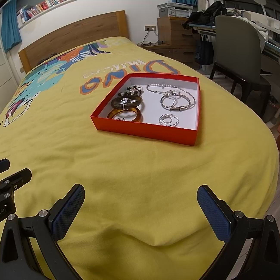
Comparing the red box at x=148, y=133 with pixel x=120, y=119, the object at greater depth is pixel x=120, y=119.
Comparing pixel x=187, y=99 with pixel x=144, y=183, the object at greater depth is pixel x=187, y=99.
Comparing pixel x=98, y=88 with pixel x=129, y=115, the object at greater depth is pixel x=98, y=88.
